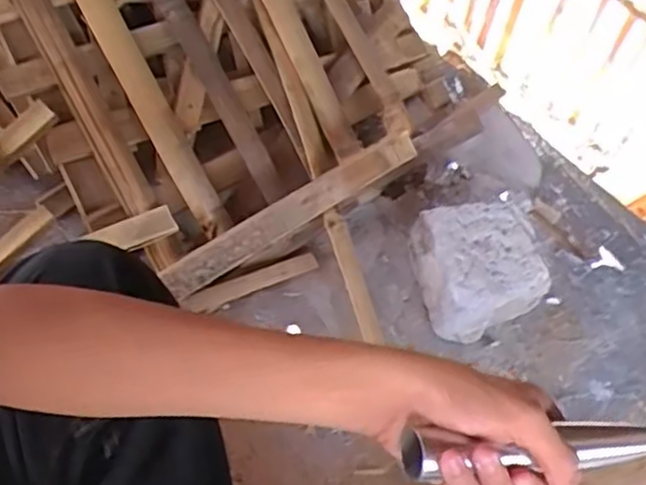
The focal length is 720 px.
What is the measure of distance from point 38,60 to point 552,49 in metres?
1.438

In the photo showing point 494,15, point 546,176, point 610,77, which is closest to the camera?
point 546,176

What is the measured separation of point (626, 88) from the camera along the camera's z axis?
169.2cm

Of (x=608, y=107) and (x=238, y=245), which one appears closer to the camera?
(x=238, y=245)

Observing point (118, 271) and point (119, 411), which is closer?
point (119, 411)

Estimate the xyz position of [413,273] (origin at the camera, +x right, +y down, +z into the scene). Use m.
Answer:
(0.098, 0.034, 0.788)

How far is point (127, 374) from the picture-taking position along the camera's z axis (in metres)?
0.426

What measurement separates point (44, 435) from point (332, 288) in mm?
370

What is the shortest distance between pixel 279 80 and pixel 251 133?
70 millimetres

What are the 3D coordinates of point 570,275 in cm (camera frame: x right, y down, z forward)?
(28.2, 3.8, 83.5)

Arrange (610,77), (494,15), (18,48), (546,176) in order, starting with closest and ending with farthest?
(18,48) → (546,176) → (610,77) → (494,15)

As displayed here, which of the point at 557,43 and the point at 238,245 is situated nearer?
the point at 238,245

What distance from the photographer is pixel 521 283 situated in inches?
28.66

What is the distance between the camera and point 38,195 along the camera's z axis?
0.768 m

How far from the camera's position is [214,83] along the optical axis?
80.7cm

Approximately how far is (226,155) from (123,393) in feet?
1.317

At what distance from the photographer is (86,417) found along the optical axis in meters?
0.443

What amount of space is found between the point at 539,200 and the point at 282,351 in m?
0.565

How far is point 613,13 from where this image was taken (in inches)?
63.09

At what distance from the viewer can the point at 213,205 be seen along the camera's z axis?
76.2 centimetres

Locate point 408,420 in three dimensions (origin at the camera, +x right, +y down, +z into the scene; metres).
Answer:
(0.051, 0.108, 0.437)

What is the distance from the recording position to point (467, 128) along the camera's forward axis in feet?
2.832

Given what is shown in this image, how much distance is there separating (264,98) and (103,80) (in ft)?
0.590
